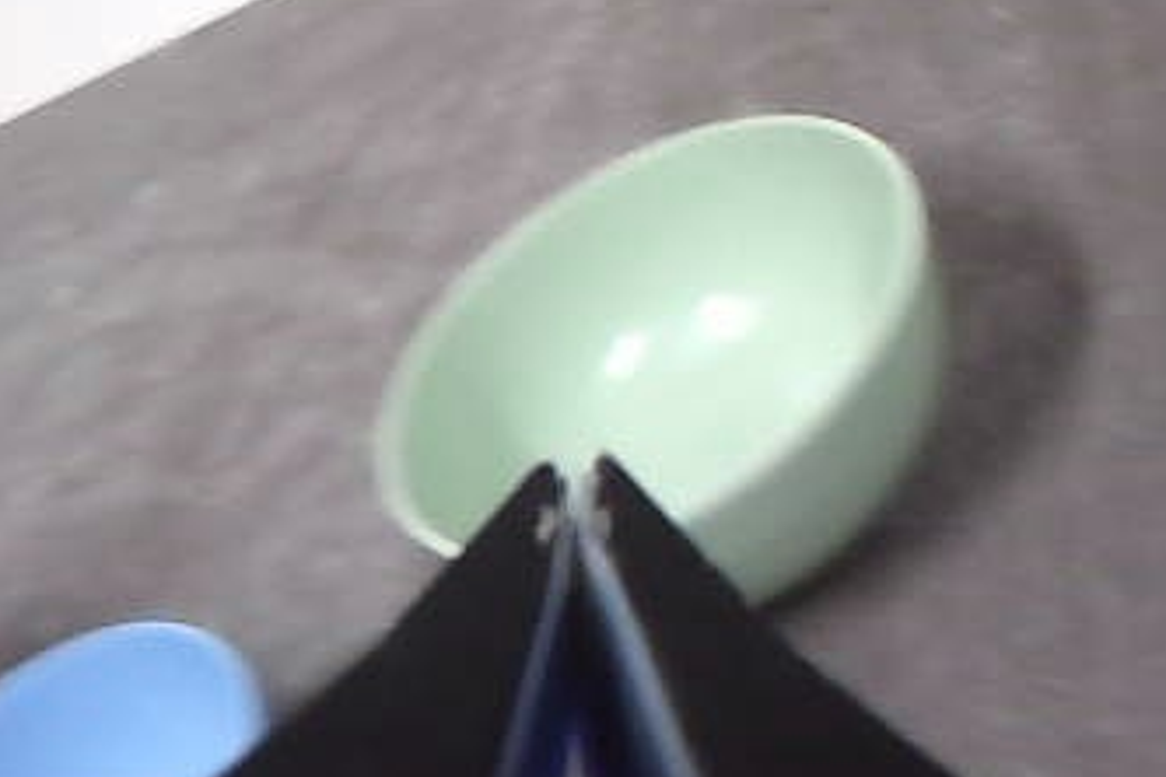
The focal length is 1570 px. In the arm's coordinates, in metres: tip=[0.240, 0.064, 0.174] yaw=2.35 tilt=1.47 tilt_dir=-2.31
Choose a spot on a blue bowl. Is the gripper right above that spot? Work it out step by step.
Blue bowl: pixel (78, 719)
Spot straight below the gripper: below the image
Error right in the image ≈ -0.198 m
Error up in the image ≈ 0.171 m
Image right, in the arm's axes = (cos(yaw), sin(yaw)) = (cos(2.35), sin(2.35)) = (-0.703, 0.711)
Image up, in the arm's axes = (-sin(yaw), cos(yaw)) = (-0.711, -0.703)
Move = error right · image right + error up · image up = -0.198 · (-0.703, 0.711) + 0.171 · (-0.711, -0.703) = (0.018, -0.261) m
New position = tip + move = (0.240, 0.064) + (0.018, -0.261) = (0.258, -0.197) m
Distance to move = √(0.018² + (-0.261)²) = 0.262 m
Lined up (within 0.02 m)? 0.262 ≥ 0.02, so no
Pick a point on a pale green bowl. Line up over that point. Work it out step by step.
Pale green bowl: pixel (677, 348)
Spot straight below the gripper: below the image
Error right in the image ≈ -0.042 m
Error up in the image ≈ 0.239 m
Image right, in the arm's axes = (cos(yaw), sin(yaw)) = (cos(2.35), sin(2.35)) = (-0.703, 0.711)
Image up, in the arm's axes = (-sin(yaw), cos(yaw)) = (-0.711, -0.703)
Move = error right · image right + error up · image up = -0.042 · (-0.703, 0.711) + 0.239 · (-0.711, -0.703) = (-0.140, -0.198) m
New position = tip + move = (0.240, 0.064) + (-0.140, -0.198) = (0.100, -0.134) m
Distance to move = √((-0.140)² + (-0.198)²) = 0.242 m
Lined up before moving (within 0.02 m)? 0.242 ≥ 0.02, so no
